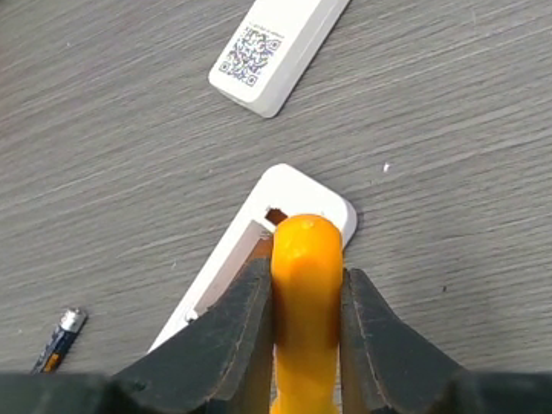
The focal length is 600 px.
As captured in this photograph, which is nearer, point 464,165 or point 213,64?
point 464,165

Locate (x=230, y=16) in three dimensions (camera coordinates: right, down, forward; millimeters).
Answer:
(-25, -104, 327)

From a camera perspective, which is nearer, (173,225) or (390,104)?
(390,104)

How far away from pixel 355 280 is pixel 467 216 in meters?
0.11

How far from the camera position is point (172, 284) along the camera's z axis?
0.29 meters

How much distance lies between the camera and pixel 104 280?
0.31 meters

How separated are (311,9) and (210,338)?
0.685ft

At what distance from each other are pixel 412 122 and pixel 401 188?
29 mm

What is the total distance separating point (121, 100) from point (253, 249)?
149 mm

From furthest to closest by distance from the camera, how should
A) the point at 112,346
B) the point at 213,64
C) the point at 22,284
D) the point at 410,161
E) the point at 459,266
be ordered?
the point at 22,284, the point at 213,64, the point at 112,346, the point at 410,161, the point at 459,266

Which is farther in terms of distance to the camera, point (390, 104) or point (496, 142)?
point (390, 104)

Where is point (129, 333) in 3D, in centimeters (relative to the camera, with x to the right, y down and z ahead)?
(-7.0, 6.1, 29.2)

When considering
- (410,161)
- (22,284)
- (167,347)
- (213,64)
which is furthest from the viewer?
(22,284)

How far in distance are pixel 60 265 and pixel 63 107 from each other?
0.340 feet

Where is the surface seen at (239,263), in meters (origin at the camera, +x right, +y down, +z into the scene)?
(-0.015, 0.024, 0.254)

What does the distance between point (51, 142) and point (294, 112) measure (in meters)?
0.17

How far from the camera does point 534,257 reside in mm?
207

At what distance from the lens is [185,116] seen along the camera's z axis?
32.0 centimetres

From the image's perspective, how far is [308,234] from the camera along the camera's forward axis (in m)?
0.12

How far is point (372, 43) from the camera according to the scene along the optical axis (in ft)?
0.89

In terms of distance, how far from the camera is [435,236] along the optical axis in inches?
8.99

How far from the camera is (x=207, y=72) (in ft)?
1.06

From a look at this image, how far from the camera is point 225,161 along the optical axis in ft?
0.97
